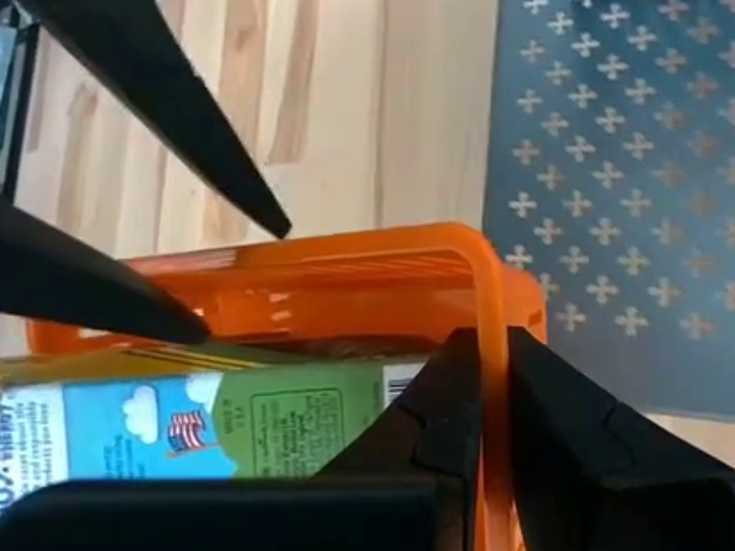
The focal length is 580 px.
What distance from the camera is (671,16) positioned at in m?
0.15

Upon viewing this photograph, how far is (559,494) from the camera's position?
0.223ft

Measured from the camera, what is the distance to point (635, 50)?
5.93 inches

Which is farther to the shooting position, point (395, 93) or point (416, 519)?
point (395, 93)

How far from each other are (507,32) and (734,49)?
6.4 centimetres

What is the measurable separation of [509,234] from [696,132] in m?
0.06

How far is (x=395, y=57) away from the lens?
0.36 m

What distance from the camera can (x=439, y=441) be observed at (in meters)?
0.07

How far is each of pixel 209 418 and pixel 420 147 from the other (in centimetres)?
25.1

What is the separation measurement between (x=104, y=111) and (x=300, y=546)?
0.54 m

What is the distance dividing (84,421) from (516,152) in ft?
0.41

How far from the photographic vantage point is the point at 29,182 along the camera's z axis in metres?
0.55

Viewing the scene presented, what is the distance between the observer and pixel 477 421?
0.232 ft

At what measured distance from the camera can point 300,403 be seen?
0.12m

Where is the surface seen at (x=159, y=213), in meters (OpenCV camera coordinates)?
(-0.152, -0.047, 0.454)

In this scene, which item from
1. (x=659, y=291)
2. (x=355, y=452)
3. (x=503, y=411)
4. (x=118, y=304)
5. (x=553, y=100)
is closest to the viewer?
(x=355, y=452)

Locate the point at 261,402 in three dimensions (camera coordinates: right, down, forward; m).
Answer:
(-0.021, 0.025, 0.121)

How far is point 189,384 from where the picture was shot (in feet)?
0.40

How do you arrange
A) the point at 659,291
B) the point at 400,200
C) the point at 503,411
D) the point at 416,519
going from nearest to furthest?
the point at 416,519
the point at 503,411
the point at 659,291
the point at 400,200

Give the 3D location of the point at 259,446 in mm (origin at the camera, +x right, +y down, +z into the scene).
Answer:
(-21, 34, 122)

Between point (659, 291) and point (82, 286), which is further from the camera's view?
point (659, 291)

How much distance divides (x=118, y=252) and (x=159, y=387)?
0.38 metres

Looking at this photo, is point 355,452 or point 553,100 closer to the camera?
point 355,452
